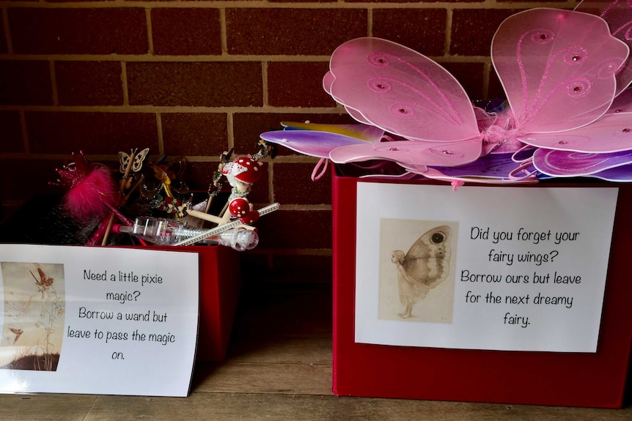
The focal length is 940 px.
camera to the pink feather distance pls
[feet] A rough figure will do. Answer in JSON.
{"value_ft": 4}

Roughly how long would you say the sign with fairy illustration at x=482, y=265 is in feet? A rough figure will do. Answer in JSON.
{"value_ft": 1}

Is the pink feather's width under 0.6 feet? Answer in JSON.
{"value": true}

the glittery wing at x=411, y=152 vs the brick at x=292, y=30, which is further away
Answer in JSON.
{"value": "brick"}

